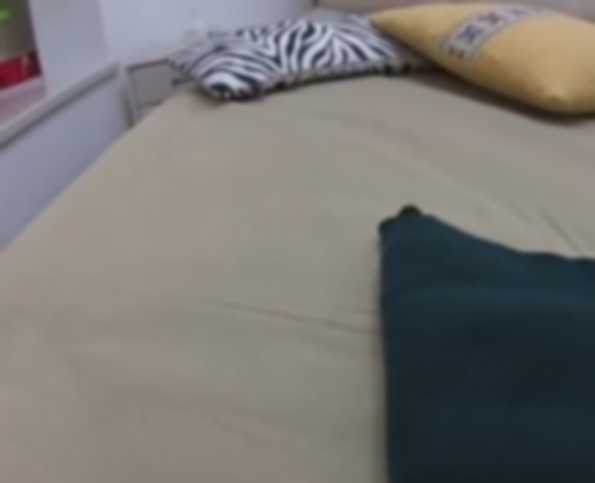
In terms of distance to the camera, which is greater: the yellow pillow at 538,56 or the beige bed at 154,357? the yellow pillow
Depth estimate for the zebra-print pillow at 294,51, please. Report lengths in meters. approx. 0.797 metres
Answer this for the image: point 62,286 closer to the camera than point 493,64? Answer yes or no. yes
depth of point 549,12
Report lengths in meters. approx. 0.745 metres
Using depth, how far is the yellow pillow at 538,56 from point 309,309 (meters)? approx. 0.523 metres
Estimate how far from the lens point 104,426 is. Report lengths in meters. approx. 0.271 metres
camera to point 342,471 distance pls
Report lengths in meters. approx. 0.224 metres
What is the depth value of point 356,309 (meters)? approx. 0.323 metres
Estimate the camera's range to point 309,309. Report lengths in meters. approx. 0.329 metres
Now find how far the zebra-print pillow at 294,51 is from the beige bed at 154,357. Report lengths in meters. approx. 0.608 metres
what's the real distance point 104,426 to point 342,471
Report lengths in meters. approx. 0.138 metres
